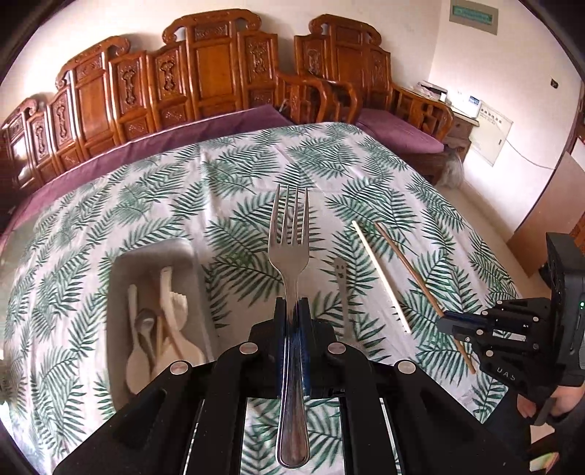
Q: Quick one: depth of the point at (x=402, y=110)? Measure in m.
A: 1.160
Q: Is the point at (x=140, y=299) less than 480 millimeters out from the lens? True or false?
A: True.
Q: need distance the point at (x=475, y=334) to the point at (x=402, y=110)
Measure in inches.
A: 60.7
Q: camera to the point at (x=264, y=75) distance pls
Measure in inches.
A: 37.1
